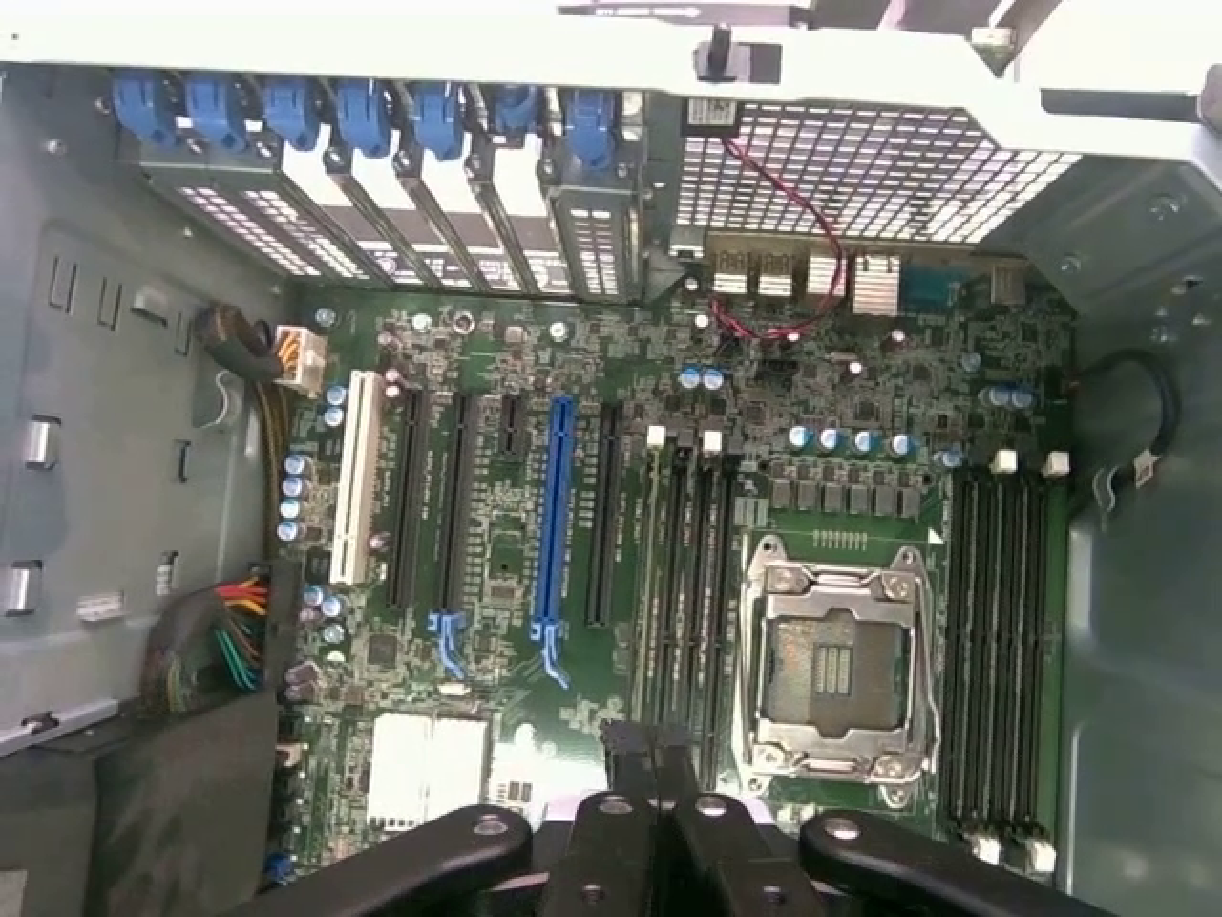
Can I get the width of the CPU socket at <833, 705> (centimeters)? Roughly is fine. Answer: 8 centimeters.
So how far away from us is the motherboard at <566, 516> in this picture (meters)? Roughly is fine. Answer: 0.31 meters.
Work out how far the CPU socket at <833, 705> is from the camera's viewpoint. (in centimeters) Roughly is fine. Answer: 30 centimeters.
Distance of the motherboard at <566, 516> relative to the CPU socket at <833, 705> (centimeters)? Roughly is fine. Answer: 13 centimeters.
